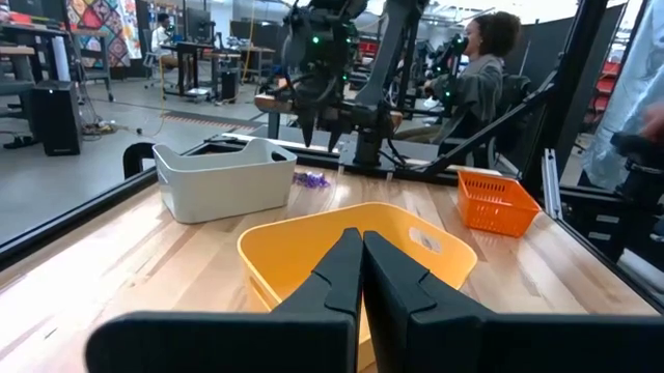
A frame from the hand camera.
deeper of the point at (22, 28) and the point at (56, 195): the point at (22, 28)
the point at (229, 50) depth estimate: 478 cm
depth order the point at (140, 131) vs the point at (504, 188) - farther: the point at (140, 131)
